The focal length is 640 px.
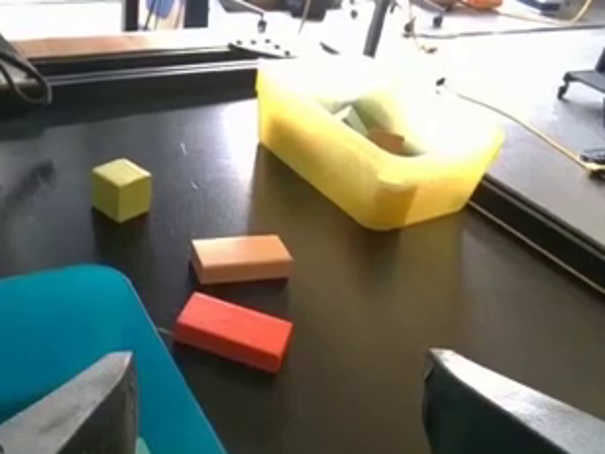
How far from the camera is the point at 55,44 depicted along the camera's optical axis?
670 millimetres

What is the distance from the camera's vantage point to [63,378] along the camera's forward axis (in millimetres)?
302

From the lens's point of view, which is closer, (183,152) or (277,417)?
(277,417)

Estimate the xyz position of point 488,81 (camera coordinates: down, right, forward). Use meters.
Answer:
(-0.779, 0.985, 3.642)

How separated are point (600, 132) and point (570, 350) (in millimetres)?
3203

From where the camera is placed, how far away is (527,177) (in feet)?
9.025

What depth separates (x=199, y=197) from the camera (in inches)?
19.05

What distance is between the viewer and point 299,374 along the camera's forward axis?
35.2cm

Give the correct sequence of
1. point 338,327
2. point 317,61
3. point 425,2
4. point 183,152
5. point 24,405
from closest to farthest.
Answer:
1. point 24,405
2. point 338,327
3. point 183,152
4. point 317,61
5. point 425,2

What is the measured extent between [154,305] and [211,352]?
50 millimetres

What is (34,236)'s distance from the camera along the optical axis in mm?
402

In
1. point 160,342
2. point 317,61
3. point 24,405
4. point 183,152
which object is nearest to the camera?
point 160,342

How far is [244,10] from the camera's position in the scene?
3.643 meters

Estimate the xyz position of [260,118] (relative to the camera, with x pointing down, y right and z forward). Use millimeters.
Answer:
(-96, -39, 577)

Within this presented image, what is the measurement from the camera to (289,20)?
3.762 metres

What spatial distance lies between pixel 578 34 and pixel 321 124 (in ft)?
16.156

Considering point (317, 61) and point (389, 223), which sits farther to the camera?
point (317, 61)

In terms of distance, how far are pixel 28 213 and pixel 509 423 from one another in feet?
1.323

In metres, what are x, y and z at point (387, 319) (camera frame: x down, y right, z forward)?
(0.059, 0.053, 0.409)

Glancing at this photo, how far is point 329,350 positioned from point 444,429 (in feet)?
0.913

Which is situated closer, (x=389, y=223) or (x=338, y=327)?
(x=338, y=327)

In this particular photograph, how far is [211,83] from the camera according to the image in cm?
66.3
